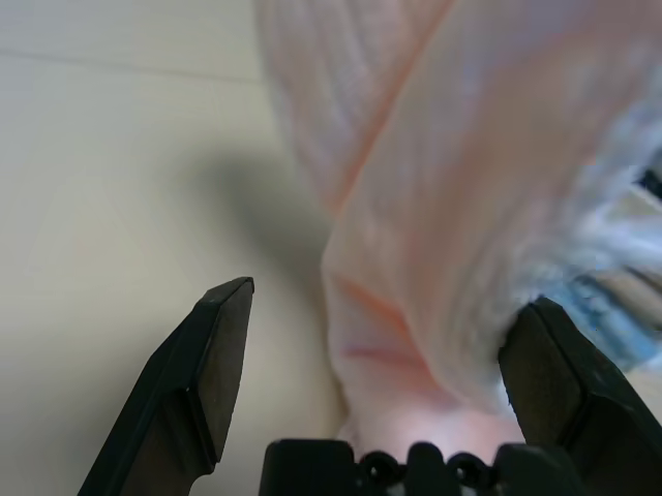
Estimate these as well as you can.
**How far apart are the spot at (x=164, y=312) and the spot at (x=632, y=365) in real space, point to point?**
The spot at (x=164, y=312) and the spot at (x=632, y=365) sit about 34.2 centimeters from each other.

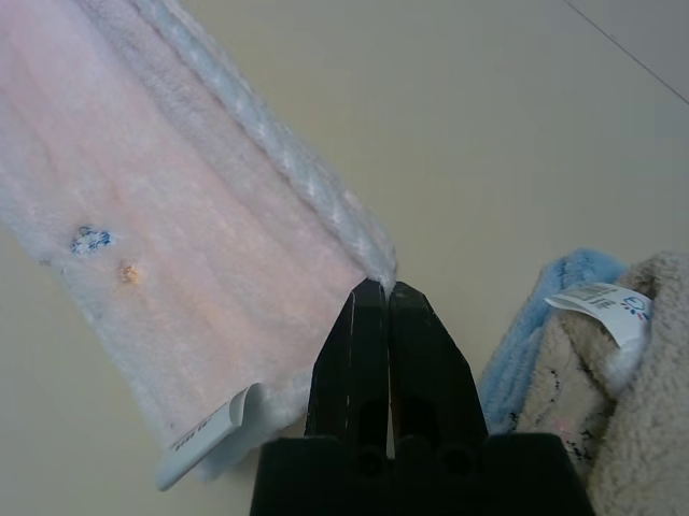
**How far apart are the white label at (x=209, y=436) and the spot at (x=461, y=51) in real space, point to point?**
The white label at (x=209, y=436) and the spot at (x=461, y=51) sit about 26.0 centimeters from each other.

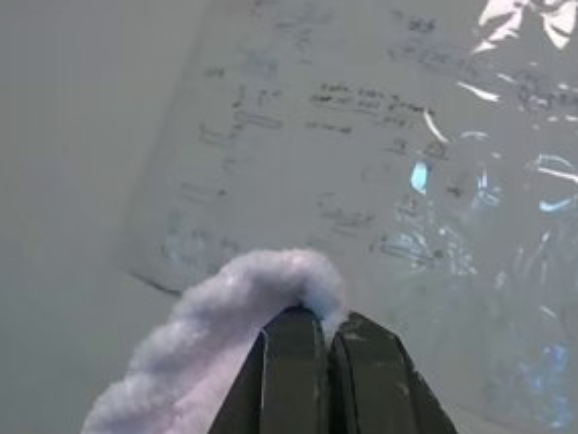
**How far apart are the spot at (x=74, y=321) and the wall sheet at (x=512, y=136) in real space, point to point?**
The spot at (x=74, y=321) and the wall sheet at (x=512, y=136) sit about 79.3 centimeters from each other.

